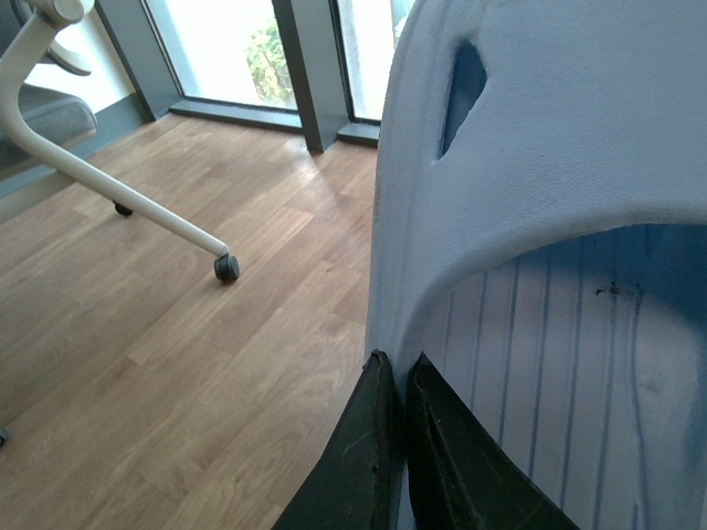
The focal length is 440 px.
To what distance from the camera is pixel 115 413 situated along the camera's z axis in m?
0.713

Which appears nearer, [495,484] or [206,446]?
[495,484]

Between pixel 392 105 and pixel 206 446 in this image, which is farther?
pixel 206 446

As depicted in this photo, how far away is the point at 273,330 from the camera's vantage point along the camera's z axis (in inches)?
30.99

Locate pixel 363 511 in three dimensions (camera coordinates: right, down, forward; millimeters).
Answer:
(1, 31, 57)

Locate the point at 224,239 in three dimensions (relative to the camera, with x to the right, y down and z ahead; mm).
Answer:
(-300, -75, 1033)

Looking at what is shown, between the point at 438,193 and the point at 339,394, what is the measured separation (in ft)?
2.023

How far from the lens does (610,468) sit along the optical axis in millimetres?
130

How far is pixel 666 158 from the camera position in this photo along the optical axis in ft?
0.196

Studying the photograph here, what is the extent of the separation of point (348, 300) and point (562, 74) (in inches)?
29.42

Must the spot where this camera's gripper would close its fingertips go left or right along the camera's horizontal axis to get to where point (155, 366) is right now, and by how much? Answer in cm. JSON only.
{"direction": "left", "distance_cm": 35.6}

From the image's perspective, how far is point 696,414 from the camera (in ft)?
0.413

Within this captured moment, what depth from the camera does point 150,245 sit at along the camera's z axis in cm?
105.4

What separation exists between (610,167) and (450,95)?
0.037 m

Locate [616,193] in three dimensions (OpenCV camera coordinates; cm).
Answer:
(3.7, -1.1, 6.1)

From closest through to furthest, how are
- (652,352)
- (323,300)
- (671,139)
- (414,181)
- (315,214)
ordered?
(671,139)
(414,181)
(652,352)
(323,300)
(315,214)

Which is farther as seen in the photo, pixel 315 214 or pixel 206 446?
pixel 315 214

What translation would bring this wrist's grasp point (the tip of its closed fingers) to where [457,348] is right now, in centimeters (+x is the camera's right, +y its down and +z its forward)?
(2.6, 0.5, 4.6)

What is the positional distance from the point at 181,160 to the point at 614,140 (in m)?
1.506

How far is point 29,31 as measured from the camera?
0.550m

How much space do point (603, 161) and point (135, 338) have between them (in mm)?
900

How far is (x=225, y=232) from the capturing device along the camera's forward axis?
3.452 feet

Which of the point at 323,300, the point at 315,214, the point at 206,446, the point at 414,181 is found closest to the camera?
the point at 414,181

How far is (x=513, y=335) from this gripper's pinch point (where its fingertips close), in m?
0.063

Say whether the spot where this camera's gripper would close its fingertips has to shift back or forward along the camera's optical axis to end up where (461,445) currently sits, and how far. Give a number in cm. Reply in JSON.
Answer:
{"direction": "back", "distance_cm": 3.3}

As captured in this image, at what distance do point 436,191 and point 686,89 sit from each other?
3.9 centimetres

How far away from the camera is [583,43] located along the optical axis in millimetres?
69
